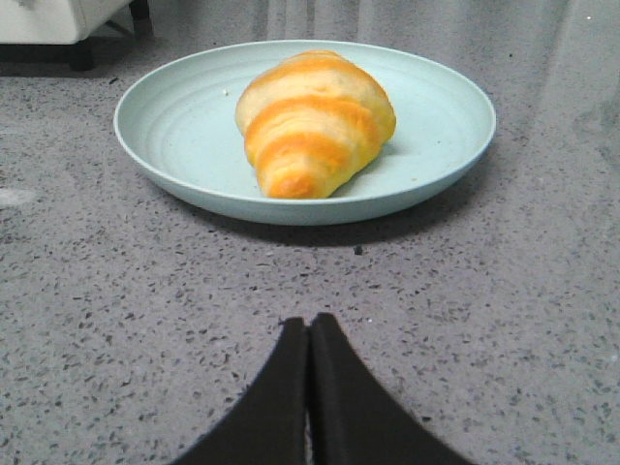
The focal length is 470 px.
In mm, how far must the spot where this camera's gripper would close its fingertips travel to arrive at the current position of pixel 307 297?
64

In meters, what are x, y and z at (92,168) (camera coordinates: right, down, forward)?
(-0.118, -0.029, 0.255)

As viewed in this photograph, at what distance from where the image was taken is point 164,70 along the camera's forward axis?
11.65 inches

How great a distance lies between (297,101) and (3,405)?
164 mm

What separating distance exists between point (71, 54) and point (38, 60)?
0.158ft

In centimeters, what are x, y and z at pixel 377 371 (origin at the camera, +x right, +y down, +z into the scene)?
(2.1, 4.9, 15.6)

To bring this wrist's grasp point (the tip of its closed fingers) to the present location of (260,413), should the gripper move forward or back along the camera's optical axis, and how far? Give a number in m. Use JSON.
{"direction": "back", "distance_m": 0.043}

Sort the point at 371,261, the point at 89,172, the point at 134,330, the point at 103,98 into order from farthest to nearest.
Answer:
the point at 103,98 > the point at 89,172 > the point at 371,261 > the point at 134,330

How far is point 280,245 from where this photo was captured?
0.206 meters

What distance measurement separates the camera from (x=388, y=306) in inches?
7.03

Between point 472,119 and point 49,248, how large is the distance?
0.222 meters

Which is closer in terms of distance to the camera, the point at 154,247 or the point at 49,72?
the point at 154,247

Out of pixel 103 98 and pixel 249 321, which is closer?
pixel 249 321

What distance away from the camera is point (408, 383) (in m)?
0.153

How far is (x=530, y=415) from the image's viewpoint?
144 mm

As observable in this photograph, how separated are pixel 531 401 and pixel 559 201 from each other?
119 millimetres

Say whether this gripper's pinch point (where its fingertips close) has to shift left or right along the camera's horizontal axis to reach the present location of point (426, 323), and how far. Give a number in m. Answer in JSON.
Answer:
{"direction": "right", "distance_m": 0.040}

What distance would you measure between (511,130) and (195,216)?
0.198 metres

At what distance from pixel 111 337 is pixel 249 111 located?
0.409 ft

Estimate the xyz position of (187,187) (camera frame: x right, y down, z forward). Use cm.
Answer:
(-5.1, -1.4, 19.4)

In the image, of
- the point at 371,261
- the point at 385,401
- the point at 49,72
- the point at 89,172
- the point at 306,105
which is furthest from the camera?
the point at 49,72

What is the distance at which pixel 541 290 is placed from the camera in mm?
186

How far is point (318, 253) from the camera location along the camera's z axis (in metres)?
0.202

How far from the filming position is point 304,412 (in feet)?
0.248

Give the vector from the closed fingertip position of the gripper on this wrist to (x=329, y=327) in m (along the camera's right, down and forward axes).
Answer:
(0.003, -0.009, -0.013)

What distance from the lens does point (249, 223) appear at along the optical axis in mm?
219
